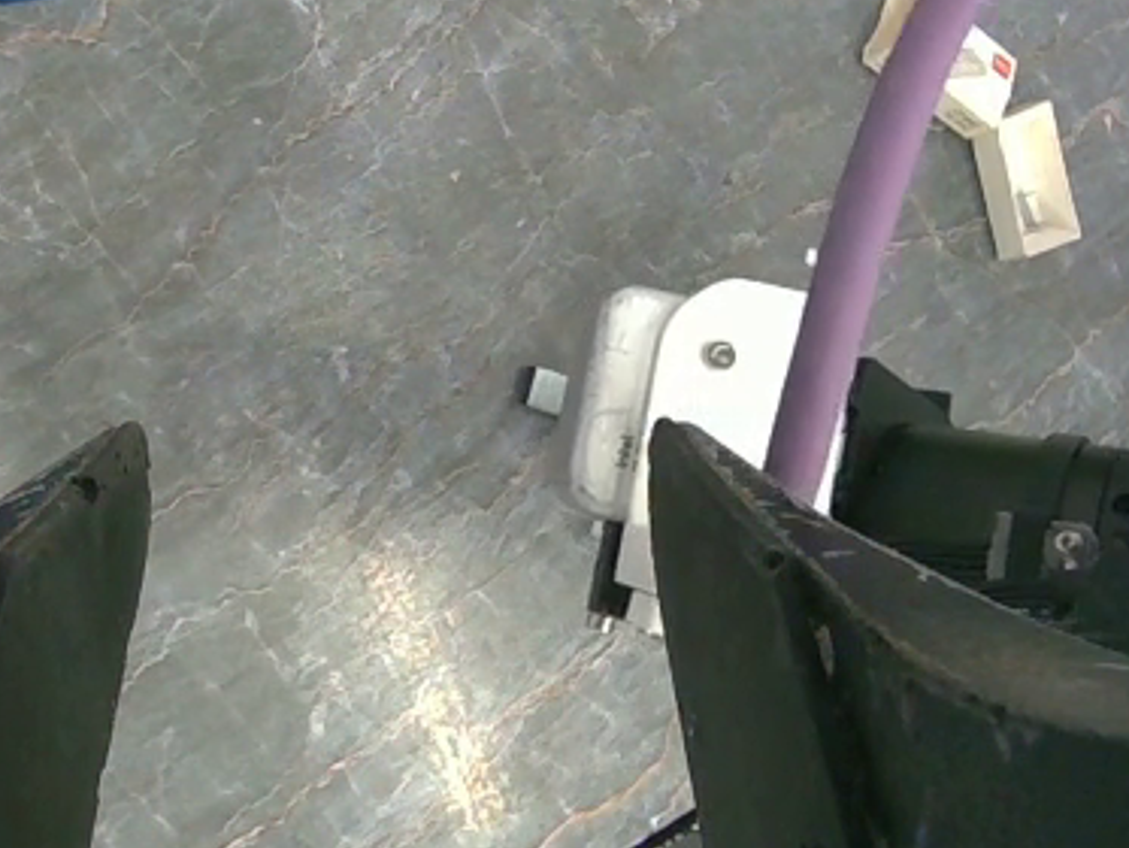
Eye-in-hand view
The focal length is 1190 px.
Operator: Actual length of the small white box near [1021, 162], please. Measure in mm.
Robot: 52mm or so.
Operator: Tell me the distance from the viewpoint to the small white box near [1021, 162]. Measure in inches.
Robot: It's 17.0in away.
